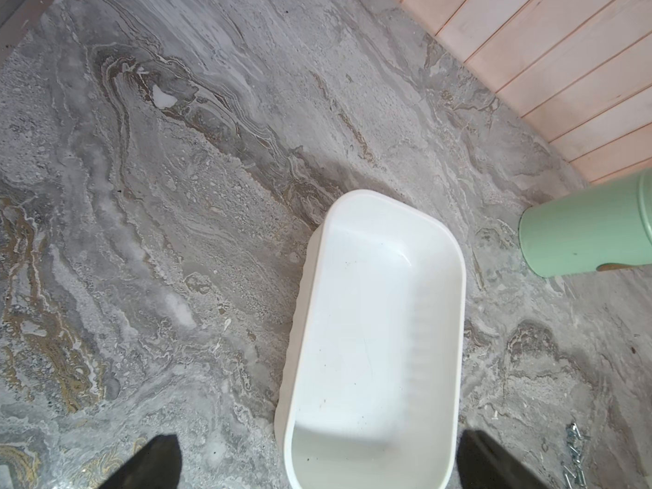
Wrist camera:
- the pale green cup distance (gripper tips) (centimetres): 43.7
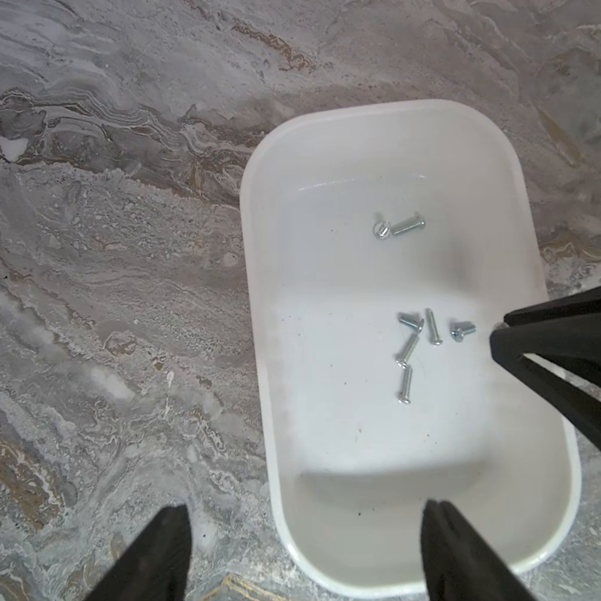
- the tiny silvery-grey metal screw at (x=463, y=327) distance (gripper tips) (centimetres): 20.8
